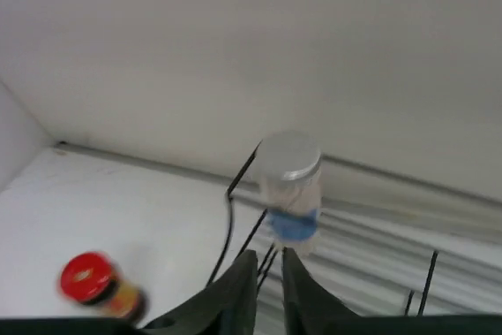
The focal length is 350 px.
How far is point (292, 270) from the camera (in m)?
0.12
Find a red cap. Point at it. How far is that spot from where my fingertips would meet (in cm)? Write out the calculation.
Where the fingertips would meet: at (270, 256), depth ≈ 14.9 cm
Red cap: at (85, 275), depth ≈ 41.9 cm
Ahead = object depth - fingertip depth = 41.9 - 14.9 = 27.0 cm
Right of the fingertips ≈ -23.4 cm
Down from the fingertips ≈ 5.8 cm
Distance = √(ahead² + right² + down²) = √(27.0² + (-23.4)² + 5.8²) = 36.2 cm
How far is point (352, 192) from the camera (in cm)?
59.7
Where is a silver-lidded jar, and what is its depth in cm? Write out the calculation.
Location: (289, 156)
Edge pixels: (261, 193), (320, 193)
Apparent size = 320 - 261 = 59 px
Physical size ≈ 5.2 cm
Distance = focal length · physical size / apparent size = 350 · 5.2 / 59 = 30.8 cm
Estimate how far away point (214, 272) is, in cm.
55.0
